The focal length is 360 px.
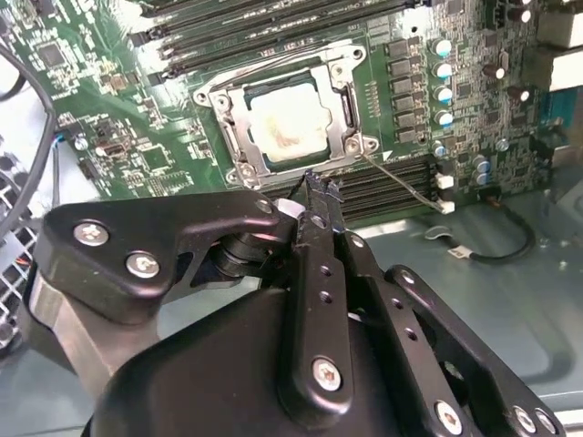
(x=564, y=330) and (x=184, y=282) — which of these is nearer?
(x=184, y=282)

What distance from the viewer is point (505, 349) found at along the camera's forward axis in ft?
0.552

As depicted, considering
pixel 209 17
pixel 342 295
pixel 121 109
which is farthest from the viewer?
pixel 121 109

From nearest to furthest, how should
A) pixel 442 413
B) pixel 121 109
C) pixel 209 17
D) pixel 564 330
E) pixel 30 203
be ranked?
1. pixel 442 413
2. pixel 564 330
3. pixel 209 17
4. pixel 121 109
5. pixel 30 203

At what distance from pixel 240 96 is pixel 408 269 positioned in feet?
0.463

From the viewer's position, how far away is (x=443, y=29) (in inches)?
7.64

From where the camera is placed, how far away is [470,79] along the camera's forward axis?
208mm

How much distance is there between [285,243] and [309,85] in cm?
12.3

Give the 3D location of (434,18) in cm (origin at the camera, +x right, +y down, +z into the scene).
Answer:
(7.7, -10.6, 19.1)

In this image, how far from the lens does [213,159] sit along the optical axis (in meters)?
0.238

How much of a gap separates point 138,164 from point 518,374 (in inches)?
9.52

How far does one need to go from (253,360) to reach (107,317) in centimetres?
2.9

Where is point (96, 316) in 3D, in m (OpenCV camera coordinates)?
(-0.036, 0.019, 0.067)

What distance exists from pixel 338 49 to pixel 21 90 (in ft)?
0.656

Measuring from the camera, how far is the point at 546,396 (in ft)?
0.478

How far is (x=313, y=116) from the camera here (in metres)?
0.214

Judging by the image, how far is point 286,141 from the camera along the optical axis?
0.222 m

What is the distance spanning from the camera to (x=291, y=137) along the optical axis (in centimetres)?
22.1

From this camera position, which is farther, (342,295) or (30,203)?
(30,203)

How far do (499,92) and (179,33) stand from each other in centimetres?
18.6

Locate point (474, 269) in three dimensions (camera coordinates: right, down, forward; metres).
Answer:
(0.109, 0.032, 0.213)

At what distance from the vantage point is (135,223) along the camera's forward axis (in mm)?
78

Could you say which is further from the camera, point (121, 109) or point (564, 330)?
point (121, 109)
